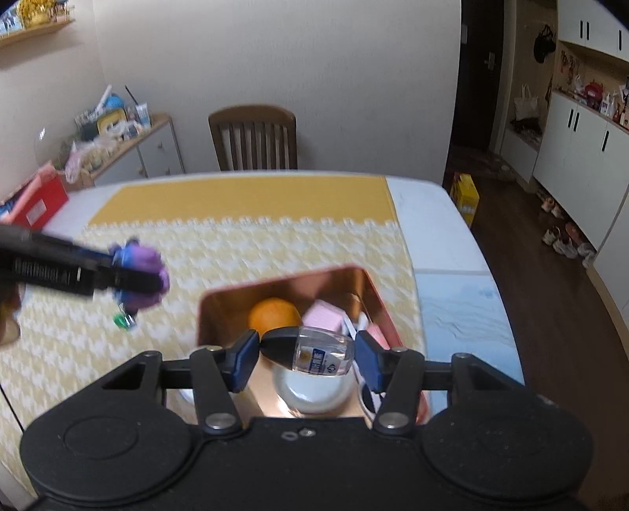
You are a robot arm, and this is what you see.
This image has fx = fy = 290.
Figure out whether point (235, 80) or point (543, 175) is nearer the camera.
Answer:
Point (235, 80), it seems.
Point (235, 80) from point (136, 56), distance?
Answer:
About 528 mm, straight-line.
What depth does the camera see point (327, 105) at?
Answer:
About 1090 mm from the camera.
